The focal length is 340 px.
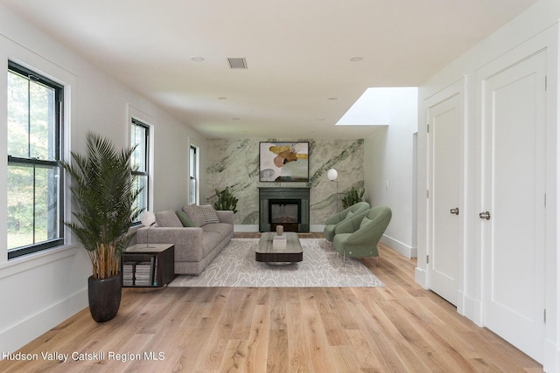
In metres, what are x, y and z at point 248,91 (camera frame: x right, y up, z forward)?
(-0.42, 1.25, 4.43)

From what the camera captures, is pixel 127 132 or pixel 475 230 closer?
pixel 475 230

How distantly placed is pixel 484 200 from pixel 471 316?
1.07 metres

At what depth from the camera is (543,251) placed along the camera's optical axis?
2.27 meters

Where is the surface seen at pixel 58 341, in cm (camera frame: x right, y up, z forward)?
(-170, -119, 258)

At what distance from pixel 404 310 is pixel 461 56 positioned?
8.27ft

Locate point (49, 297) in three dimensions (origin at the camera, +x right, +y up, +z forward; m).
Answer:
(-1.95, -0.94, 2.86)

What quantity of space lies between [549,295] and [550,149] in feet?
3.13

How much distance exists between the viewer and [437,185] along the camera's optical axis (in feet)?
12.2

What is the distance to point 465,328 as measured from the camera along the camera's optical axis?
286 cm

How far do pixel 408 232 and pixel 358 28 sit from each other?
410cm

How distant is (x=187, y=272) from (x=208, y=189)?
469 cm

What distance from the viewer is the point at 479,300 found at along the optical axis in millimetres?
2955

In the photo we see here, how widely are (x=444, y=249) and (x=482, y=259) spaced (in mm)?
632

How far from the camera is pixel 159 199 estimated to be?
5363mm

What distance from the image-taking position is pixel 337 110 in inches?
220

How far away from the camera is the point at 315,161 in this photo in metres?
8.80

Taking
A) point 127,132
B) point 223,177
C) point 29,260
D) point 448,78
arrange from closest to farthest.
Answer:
point 29,260, point 448,78, point 127,132, point 223,177

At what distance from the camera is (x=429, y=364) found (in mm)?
2254

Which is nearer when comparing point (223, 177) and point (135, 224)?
point (135, 224)

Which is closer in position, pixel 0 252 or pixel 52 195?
pixel 0 252

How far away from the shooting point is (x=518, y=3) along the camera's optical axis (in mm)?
2311

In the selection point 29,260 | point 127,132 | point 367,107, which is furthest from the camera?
point 367,107
